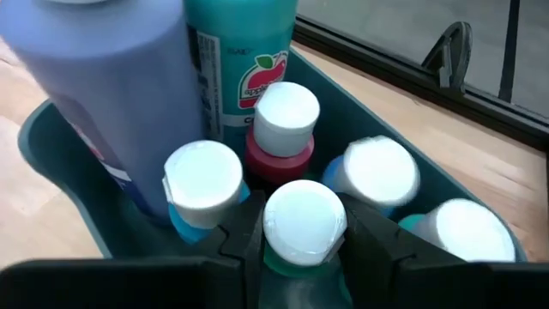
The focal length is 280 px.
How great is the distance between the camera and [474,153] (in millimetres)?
251

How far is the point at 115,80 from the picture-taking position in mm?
80

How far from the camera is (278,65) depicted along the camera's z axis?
122 millimetres

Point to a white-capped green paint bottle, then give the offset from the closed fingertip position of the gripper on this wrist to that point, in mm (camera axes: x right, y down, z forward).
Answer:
(304, 225), offset (-2, 2, -28)

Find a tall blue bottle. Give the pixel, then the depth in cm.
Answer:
(94,77), 7.8 cm

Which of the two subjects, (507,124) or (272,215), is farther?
(507,124)

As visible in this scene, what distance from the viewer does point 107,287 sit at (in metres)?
0.036

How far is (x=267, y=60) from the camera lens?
11.5 cm

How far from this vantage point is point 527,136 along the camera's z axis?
259mm

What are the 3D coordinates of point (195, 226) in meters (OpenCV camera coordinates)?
(-0.029, 0.025, 0.100)

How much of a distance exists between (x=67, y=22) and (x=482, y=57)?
221.6cm

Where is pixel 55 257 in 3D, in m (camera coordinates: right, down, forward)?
(-0.132, 0.061, 0.166)

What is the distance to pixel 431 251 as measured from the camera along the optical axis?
0.203 ft

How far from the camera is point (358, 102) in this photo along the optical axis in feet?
0.480

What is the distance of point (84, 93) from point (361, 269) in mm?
95

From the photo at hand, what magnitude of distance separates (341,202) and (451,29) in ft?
0.996

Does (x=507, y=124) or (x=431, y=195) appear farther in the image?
(x=507, y=124)

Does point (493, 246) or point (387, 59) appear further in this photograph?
point (387, 59)

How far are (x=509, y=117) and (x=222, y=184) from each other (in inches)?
11.43
